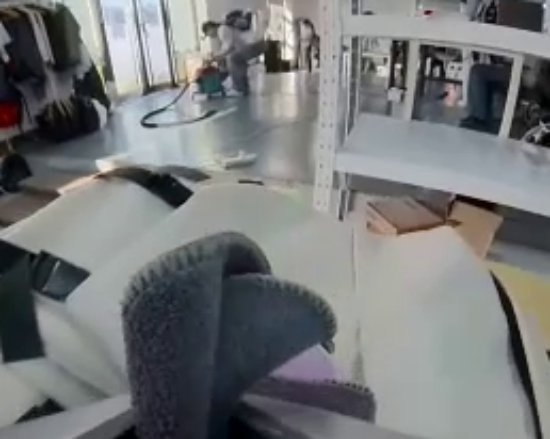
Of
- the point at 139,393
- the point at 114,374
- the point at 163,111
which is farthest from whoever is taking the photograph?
the point at 163,111

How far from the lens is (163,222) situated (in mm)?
272

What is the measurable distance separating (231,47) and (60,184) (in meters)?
3.023

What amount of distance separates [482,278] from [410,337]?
10.4 cm

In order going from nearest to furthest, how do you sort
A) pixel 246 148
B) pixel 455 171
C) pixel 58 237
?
pixel 58 237, pixel 455 171, pixel 246 148

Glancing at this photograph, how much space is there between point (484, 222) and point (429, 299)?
889 mm

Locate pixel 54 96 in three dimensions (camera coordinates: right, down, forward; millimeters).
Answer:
(-2186, -1313, 2688)

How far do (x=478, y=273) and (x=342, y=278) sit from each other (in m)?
0.116

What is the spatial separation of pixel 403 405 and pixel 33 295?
0.734 ft

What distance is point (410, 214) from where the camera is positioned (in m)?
1.368

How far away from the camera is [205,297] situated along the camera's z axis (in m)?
0.071

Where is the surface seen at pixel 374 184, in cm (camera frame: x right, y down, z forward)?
(50.1, -17.6, 165.0)

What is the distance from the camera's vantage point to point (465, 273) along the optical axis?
0.822ft

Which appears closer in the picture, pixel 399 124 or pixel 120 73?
pixel 399 124

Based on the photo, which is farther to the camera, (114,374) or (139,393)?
(114,374)

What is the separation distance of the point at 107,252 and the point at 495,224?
3.467 ft

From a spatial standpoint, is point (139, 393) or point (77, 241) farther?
point (77, 241)

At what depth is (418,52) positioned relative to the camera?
2083mm

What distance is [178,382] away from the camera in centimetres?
6.7

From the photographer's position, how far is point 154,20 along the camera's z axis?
465.0 cm

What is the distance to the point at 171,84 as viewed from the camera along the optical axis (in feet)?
17.386

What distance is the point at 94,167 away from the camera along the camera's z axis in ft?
7.004

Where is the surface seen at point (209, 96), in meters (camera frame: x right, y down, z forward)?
(-0.831, -1.677, 4.183)
